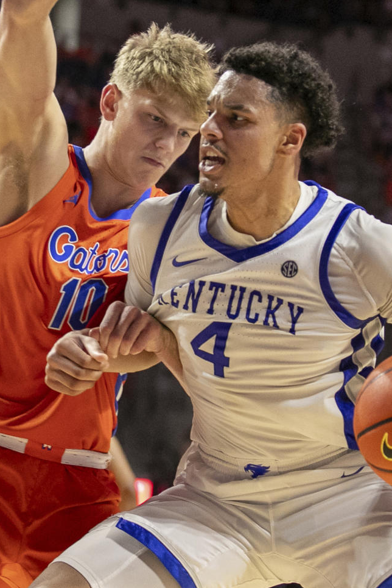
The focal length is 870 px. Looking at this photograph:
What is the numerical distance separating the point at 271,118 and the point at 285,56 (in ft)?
0.80

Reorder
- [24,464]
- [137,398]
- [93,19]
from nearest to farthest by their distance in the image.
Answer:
[24,464] < [137,398] < [93,19]

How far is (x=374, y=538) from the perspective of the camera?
2.57 m

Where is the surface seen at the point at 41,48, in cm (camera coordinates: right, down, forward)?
(-49, -78, 272)

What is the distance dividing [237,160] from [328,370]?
2.37ft

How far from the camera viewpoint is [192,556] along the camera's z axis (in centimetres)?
263

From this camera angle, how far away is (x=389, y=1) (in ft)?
52.2

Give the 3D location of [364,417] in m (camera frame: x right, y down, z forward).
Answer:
(0.47, 0.35, 2.44)

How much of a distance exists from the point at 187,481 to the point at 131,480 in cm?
85

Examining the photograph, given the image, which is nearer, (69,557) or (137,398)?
(69,557)

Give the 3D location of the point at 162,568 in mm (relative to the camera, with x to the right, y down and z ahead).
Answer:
(-98, 804, 2609)

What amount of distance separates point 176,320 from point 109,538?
0.70m

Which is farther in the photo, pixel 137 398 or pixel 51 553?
pixel 137 398

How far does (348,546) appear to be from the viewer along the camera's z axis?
2602mm

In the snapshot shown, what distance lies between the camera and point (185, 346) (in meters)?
2.83

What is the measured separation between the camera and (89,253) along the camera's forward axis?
3.03m

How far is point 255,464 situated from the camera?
277 cm

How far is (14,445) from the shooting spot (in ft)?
9.52

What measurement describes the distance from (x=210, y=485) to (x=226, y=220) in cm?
86

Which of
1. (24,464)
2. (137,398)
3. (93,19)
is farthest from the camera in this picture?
(93,19)

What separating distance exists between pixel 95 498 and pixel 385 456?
108cm

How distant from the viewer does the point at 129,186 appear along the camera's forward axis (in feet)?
10.5
